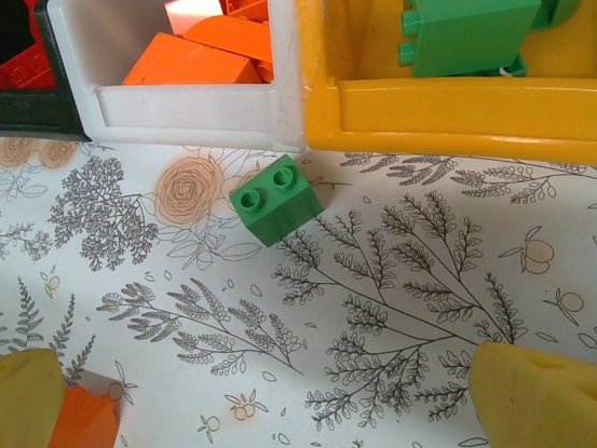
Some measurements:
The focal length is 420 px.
Of the two candidates, the black bin near (x=11, y=113) and the stray orange brick near (x=80, y=426), the one nearest the TCP is the stray orange brick.
The gap between the jaw tips and the loose green brick near (x=276, y=201) is about 9 centimeters.
